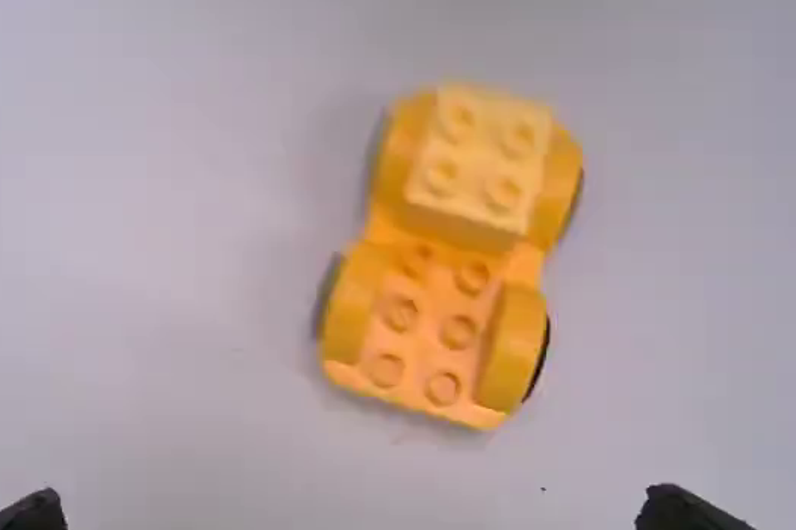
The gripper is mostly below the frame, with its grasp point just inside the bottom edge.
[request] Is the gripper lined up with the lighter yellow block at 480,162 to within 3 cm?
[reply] no
